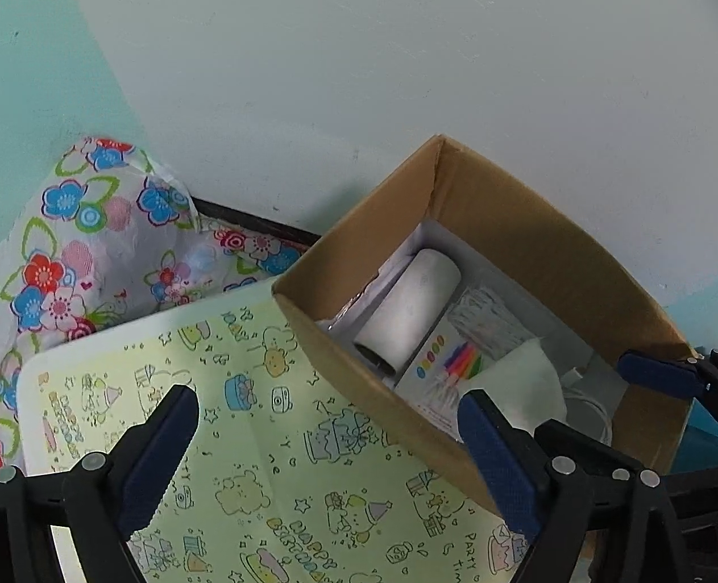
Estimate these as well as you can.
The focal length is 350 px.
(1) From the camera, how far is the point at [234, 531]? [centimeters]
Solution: 23.5
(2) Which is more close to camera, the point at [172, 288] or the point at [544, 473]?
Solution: point at [544, 473]
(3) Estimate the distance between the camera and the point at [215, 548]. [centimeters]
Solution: 22.7
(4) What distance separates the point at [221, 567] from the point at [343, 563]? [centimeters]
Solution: 10.9
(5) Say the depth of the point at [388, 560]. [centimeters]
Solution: 23.4
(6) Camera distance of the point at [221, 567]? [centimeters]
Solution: 22.0
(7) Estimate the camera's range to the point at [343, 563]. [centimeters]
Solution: 23.1
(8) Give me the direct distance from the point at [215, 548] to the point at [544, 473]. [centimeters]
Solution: 29.5
